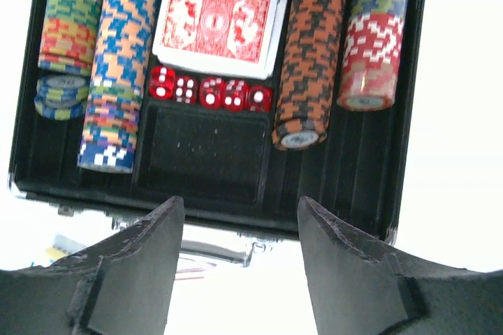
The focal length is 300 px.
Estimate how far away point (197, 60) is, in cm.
22.7
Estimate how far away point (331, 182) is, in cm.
23.3
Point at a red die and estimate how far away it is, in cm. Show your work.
Pixel: (162, 79)
Edges: (160, 98), (163, 66)
Apparent span = √((163 - 160)² + (98 - 66)²) = 32 px
Physical span ≈ 2.4 cm
Distance from the camera = focal length · physical span / apparent span = 300 · 2.4 / 32 = 22.5 cm
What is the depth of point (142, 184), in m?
0.24
